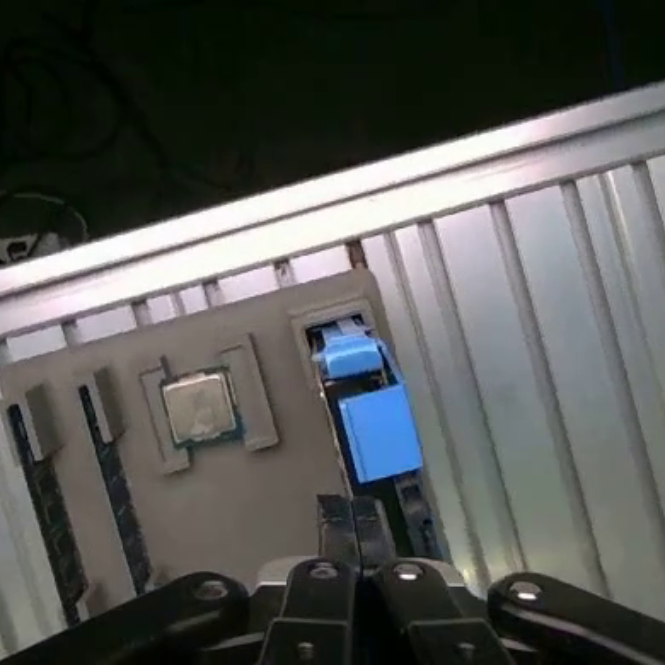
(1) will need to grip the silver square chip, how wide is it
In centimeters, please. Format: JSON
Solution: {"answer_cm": 3.3}
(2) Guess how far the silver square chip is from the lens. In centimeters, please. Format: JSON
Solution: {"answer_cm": 34.4}
